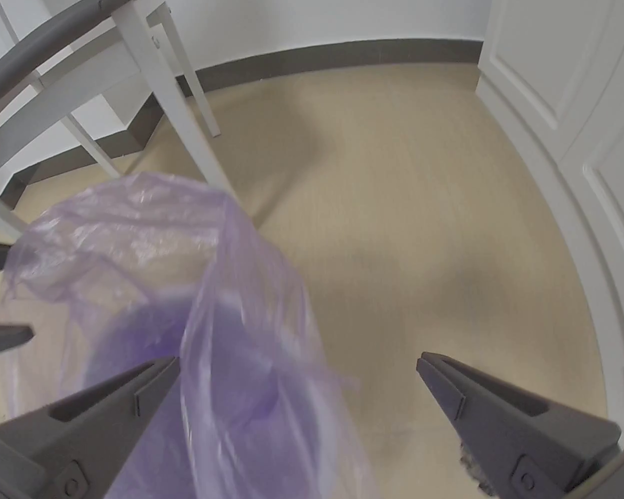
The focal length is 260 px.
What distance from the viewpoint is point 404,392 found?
1.142 feet

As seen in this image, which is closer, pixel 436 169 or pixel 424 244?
pixel 424 244

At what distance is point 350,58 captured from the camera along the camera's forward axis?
2.401 ft

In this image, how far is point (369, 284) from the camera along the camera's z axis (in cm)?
43.0

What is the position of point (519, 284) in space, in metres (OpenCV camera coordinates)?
(0.370, 0.066, 0.390)

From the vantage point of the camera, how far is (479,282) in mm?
404

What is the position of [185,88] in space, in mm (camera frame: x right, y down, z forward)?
(-459, -587, 775)

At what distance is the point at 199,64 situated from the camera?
2.332 ft

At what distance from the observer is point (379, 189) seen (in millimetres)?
514

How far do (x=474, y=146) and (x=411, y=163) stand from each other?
0.606ft

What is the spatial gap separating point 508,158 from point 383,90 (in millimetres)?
402

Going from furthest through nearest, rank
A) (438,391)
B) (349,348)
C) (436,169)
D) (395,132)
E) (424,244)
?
1. (395,132)
2. (436,169)
3. (424,244)
4. (349,348)
5. (438,391)

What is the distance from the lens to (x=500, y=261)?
0.414 m

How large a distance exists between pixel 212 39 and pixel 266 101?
0.290 metres

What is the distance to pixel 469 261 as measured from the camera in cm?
42.3

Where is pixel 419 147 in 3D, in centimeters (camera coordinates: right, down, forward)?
(25.5, -23.5, 55.5)

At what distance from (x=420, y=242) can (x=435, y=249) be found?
3.0 cm

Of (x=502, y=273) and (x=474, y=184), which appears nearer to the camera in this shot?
(x=502, y=273)

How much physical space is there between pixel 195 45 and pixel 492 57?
35.05 inches

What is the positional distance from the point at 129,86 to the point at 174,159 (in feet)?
1.046

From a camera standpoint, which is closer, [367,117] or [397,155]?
[397,155]

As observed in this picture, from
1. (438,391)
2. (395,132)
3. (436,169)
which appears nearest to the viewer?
(438,391)

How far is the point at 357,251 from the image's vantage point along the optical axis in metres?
0.459
